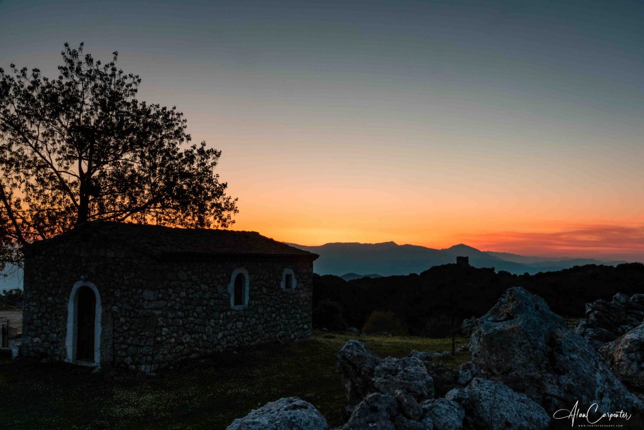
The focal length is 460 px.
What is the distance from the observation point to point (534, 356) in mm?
9086

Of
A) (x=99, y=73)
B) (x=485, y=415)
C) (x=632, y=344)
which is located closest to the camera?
(x=485, y=415)

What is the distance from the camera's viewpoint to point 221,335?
16.8 meters

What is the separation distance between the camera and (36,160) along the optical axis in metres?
22.4

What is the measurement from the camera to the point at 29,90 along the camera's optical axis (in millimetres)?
22250

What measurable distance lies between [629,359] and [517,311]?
395 cm

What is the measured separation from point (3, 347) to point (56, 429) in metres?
11.6

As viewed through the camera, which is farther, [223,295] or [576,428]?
[223,295]

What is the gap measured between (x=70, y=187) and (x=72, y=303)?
9.19 metres

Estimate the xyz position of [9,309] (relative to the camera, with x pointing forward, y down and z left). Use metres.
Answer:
(31.72, 6.54, 21.59)

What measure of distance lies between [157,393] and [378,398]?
783cm

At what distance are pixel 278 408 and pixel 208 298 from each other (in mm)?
10033

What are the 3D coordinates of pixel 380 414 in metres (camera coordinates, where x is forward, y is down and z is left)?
(7.20, 3.13, -0.92)

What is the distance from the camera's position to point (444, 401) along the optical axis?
7852 millimetres

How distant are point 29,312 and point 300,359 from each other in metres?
10.2

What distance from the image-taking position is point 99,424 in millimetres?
10242

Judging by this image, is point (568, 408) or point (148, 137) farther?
point (148, 137)

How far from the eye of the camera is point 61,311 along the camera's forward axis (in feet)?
53.0

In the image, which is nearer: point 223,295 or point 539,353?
point 539,353

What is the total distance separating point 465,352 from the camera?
18938 mm

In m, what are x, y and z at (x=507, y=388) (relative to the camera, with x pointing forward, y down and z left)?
(8.48, 3.20, -3.42)

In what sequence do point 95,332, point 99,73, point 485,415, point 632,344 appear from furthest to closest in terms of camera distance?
point 99,73, point 95,332, point 632,344, point 485,415

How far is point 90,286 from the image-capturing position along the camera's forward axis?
15.4 metres
